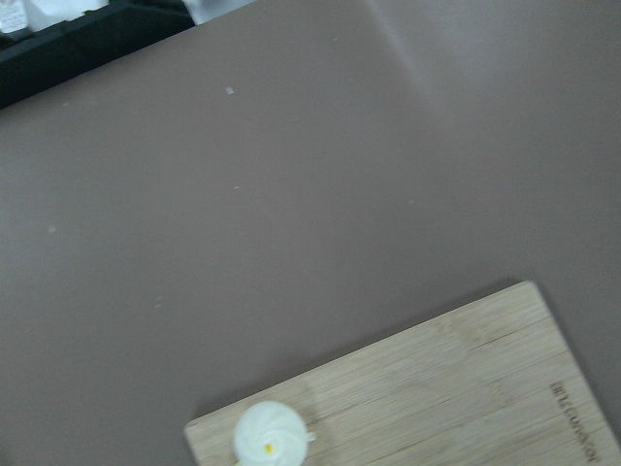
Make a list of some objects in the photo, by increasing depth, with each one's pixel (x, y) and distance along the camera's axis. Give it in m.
1. white round object: [269, 433], 0.347 m
2. wooden cutting board: [493, 380], 0.379 m

